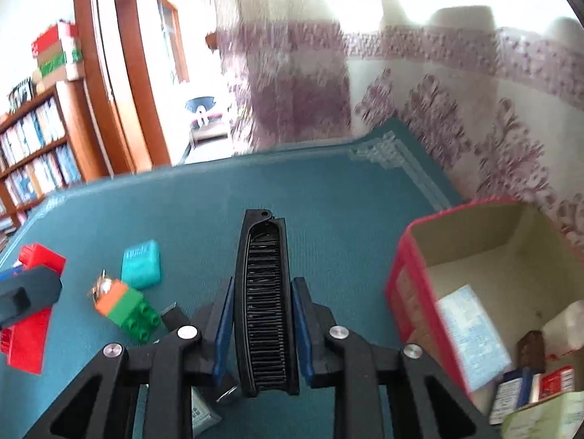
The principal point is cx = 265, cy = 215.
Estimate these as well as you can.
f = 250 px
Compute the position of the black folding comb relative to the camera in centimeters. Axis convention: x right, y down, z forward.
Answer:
(0.1, 3.8, 10.2)
